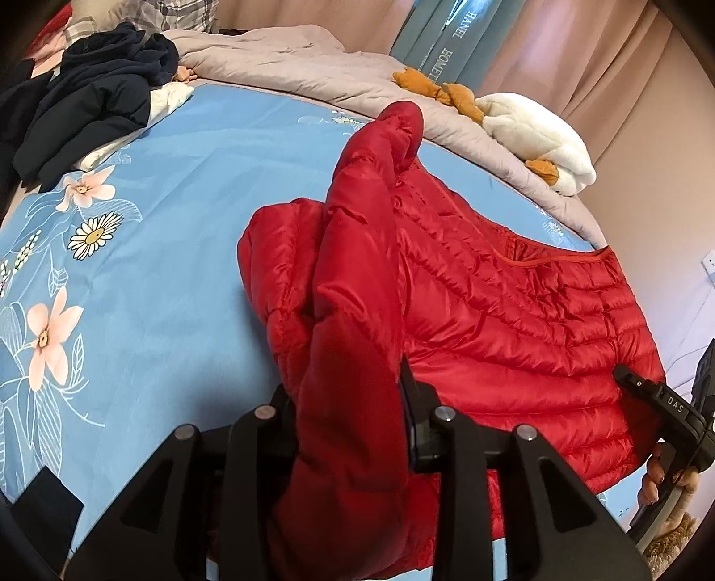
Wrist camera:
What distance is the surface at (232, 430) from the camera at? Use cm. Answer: I'd estimate 6.6 cm.
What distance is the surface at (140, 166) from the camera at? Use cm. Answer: I'd estimate 23.1 cm.
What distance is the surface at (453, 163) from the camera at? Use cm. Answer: I'd estimate 51.7 cm.
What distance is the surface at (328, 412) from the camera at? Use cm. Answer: I'd estimate 6.9 cm.
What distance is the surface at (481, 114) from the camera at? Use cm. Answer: I'd estimate 64.0 cm.
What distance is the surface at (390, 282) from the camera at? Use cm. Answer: I'd estimate 10.8 cm.
